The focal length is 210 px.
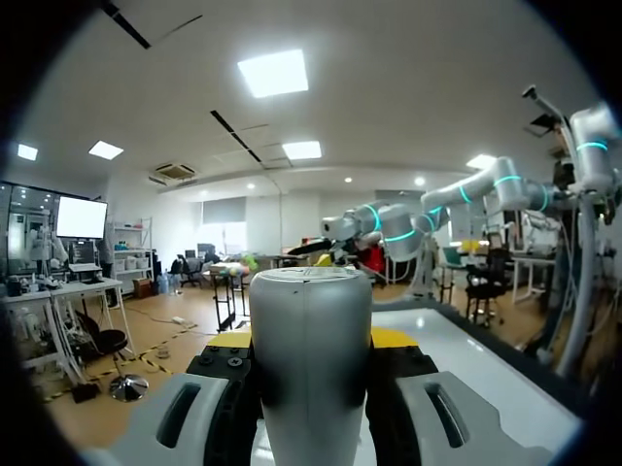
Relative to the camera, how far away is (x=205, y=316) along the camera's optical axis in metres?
2.58

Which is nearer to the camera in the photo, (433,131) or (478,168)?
(433,131)

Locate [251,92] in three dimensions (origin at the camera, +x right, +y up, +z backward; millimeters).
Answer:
(-688, 1570, -1693)

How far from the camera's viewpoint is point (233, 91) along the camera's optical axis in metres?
1.61

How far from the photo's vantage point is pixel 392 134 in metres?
2.67

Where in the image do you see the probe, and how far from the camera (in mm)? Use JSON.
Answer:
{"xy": [311, 369], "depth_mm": 67}

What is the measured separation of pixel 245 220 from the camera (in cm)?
494.0

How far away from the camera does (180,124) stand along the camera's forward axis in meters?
1.92

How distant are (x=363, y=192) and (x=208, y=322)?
439.2cm

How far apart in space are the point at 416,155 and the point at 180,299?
17.404ft

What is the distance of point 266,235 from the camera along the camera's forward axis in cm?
491.7

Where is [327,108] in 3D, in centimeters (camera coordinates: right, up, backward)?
(13.2, 159.4, -211.3)

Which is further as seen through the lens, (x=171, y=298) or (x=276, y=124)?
(x=171, y=298)

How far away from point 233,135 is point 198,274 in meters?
3.67

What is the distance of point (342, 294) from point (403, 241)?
570 millimetres

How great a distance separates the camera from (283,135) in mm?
2728

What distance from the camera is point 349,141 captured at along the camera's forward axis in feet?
9.79

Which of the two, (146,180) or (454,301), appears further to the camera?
(146,180)
